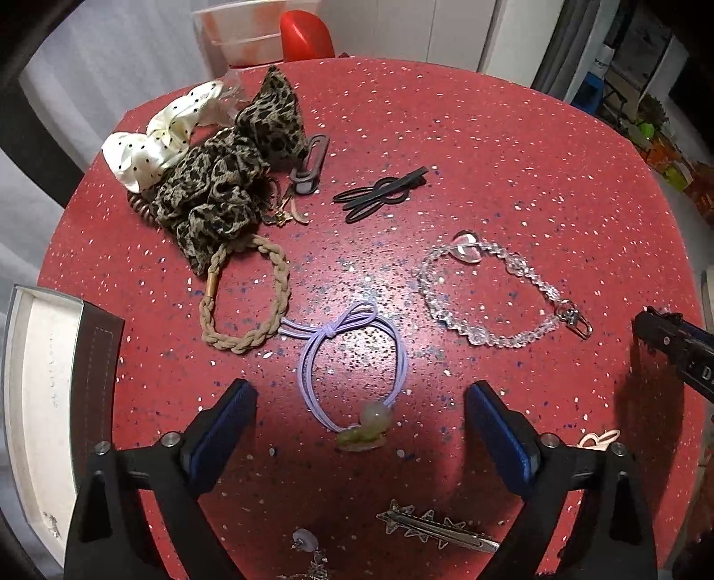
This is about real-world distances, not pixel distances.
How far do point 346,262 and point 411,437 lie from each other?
3.42 inches

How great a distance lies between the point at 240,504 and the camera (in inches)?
3.80

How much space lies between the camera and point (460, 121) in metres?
0.171

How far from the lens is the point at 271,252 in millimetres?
127

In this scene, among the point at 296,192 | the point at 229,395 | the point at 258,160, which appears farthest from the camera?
the point at 296,192

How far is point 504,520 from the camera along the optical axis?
0.300ft

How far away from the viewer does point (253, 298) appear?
0.127 m

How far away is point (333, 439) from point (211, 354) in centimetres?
7.1

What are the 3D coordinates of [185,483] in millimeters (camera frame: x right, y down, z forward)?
(-44, 46, 49)

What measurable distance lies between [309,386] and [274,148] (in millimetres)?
127

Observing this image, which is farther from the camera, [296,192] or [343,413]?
[296,192]

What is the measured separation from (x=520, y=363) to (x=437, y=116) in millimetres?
186

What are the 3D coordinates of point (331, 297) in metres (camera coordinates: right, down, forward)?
(-0.013, -0.003, 0.127)

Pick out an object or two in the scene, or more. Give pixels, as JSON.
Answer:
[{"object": "lilac hair tie", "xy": [352, 357]}]

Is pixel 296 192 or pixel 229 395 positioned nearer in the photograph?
pixel 229 395

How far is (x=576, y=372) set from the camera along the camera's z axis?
11.3cm

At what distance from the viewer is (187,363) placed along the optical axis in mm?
118

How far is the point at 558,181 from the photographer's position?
0.154 metres
